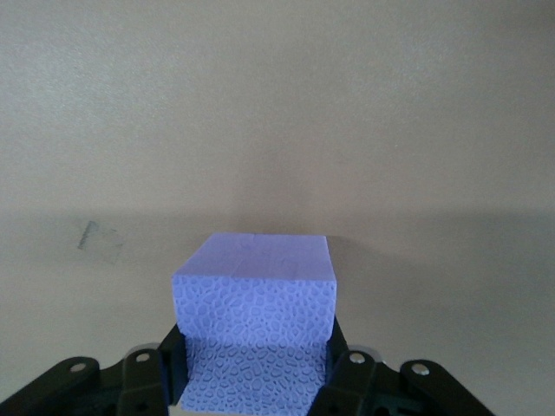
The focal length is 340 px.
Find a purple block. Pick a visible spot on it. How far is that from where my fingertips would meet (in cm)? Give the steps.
Where the fingertips would meet: pixel (259, 338), depth: about 16.4 cm
Purple block: pixel (255, 294), depth: about 11.7 cm
Ahead = object depth - fingertip depth = 11.7 - 16.4 = -4.7 cm
Right of the fingertips: about 0.2 cm
Down from the fingertips: about -3.4 cm
Distance = sqrt(ahead^2 + right^2 + down^2) = sqrt((-4.7)^2 + 0.2^2 + (-3.4)^2) = 5.8 cm
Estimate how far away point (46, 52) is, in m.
0.182
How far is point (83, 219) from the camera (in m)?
0.197
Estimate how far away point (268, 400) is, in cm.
12.3
